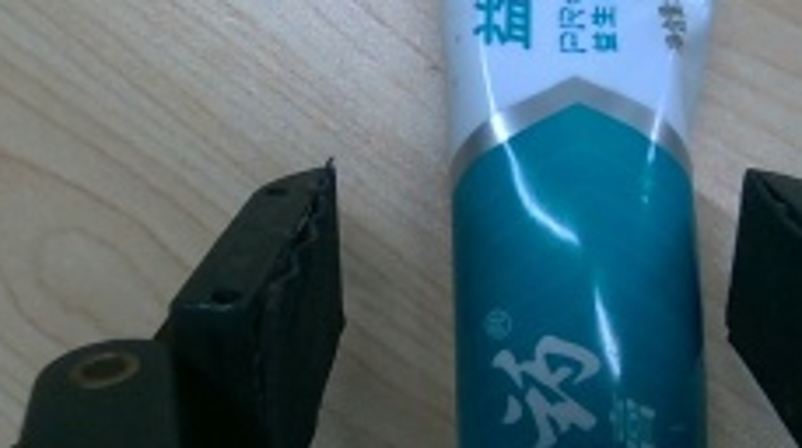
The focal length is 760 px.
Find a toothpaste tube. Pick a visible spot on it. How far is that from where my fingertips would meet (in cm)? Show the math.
Where the fingertips would meet: at (531, 219), depth ≈ 11.2 cm
Toothpaste tube: at (579, 190), depth ≈ 9.6 cm
Forward = object depth - fingertip depth = 9.6 - 11.2 = -1.6 cm
Right of the fingertips ≈ 0.5 cm
Down from the fingertips ≈ -0.4 cm
Distance = sqrt(forward^2 + right^2 + down^2) = sqrt((-1.6)^2 + 0.5^2 + (-0.4)^2) = 1.7 cm
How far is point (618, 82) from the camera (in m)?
0.101
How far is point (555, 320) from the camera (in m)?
0.092
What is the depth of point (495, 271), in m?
0.095
